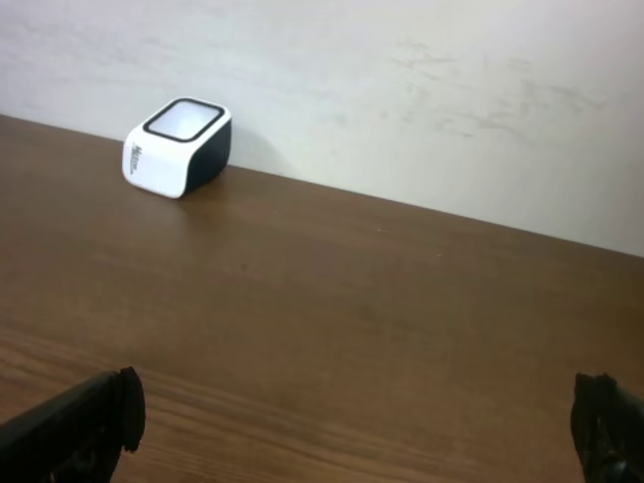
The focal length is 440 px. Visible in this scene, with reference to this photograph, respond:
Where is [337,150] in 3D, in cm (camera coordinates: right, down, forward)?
(2.3, -12.7, 61.2)

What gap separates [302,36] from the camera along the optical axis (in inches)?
21.69

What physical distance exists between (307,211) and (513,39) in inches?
12.81

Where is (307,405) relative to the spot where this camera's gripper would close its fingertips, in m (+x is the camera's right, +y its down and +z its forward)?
(-0.014, 0.078, 0.205)

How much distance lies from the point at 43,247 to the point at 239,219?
0.632ft

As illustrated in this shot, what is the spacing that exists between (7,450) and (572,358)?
1.402 ft

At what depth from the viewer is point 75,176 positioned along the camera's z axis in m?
0.544

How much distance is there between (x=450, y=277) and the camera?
0.474m

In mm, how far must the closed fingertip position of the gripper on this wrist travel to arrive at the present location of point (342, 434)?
209

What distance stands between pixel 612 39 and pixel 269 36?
41.6cm

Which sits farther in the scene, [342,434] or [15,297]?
[15,297]

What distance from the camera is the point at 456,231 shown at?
57.6cm

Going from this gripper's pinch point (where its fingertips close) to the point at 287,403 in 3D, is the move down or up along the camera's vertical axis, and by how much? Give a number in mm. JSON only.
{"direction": "down", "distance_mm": 76}

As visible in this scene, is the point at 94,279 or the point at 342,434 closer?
the point at 342,434

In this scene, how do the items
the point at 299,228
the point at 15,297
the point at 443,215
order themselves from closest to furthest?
the point at 15,297 < the point at 299,228 < the point at 443,215

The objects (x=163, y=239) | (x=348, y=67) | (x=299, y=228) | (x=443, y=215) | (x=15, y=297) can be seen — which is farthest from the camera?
(x=443, y=215)

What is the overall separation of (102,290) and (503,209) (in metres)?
0.509

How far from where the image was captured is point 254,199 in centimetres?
56.5

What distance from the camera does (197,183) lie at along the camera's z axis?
55.3 cm

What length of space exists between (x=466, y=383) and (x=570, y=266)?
297 mm

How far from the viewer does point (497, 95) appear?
0.541m

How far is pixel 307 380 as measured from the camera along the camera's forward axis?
318 mm

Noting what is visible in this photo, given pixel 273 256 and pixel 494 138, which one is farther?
pixel 494 138

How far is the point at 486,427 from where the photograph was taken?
304mm

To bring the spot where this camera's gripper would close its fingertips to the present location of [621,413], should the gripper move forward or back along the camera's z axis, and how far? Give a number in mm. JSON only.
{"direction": "back", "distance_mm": 21}

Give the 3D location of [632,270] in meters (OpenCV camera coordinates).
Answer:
(0.418, 0.039, 0.560)

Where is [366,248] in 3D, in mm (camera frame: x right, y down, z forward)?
(52, 8, 500)
